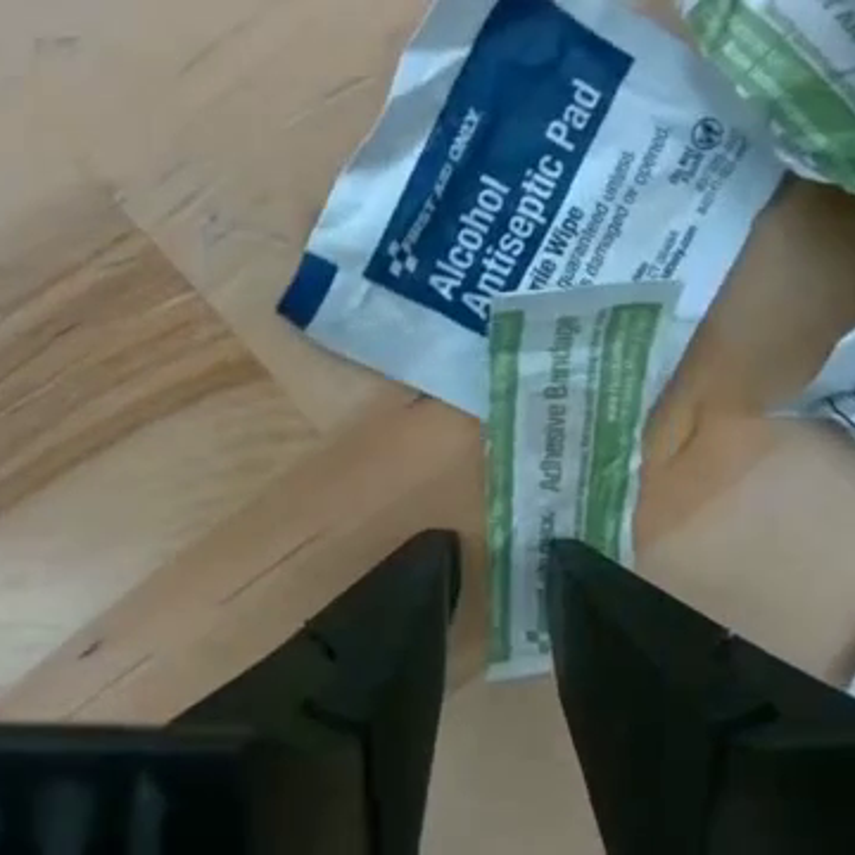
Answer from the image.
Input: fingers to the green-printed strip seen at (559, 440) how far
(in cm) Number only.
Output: 2.5
